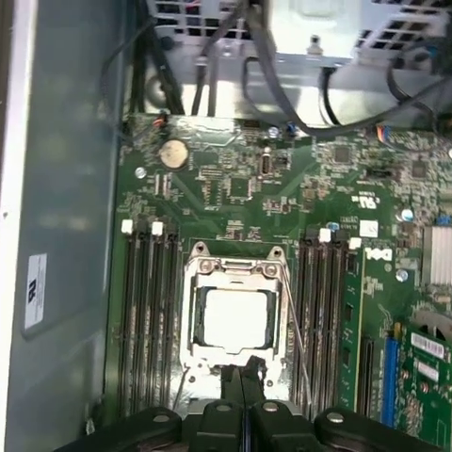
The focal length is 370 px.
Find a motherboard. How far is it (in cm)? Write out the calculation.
Position in the image: (347, 263)
Endpoints: (310, 415), (328, 141)
Apparent size = sqrt((328 - 310)**2 + (415 - 141)**2) = 275 px
Real size ~ 20.1 cm
Depth = focal length * real size / apparent size = 370 * 20.1 / 275 = 27.0 cm
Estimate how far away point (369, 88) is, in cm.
29.3
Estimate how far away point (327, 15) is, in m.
0.20
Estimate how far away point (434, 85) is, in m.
0.26
